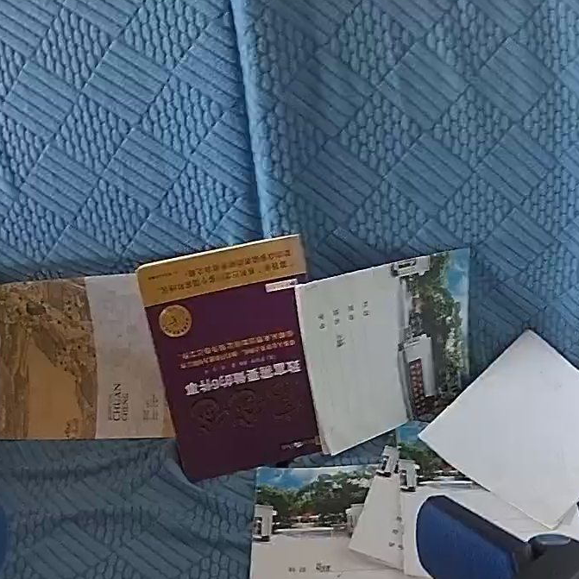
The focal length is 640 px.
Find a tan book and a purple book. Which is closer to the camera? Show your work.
Tan book: pixel (64, 358), depth ≈ 68.1 cm
Purple book: pixel (232, 368), depth ≈ 57.0 cm
Comparison: 57.0 < 68.1
Answer: purple book
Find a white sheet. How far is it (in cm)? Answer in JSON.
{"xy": [531, 428], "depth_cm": 55.2}
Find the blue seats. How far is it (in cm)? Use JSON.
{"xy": [115, 522], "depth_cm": 56.1}
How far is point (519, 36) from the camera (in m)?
0.453
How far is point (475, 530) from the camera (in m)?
0.108
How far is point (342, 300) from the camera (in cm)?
56.4
